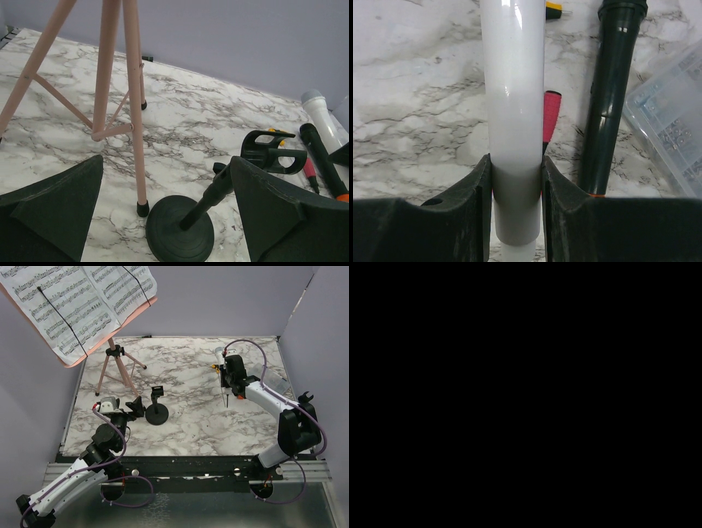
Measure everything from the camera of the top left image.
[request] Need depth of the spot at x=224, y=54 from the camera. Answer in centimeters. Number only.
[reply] 69.0
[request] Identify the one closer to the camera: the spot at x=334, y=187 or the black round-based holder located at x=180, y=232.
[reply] black round-based holder located at x=180, y=232
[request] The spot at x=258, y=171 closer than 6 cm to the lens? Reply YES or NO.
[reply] NO
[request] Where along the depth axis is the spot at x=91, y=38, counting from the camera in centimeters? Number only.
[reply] 62.6
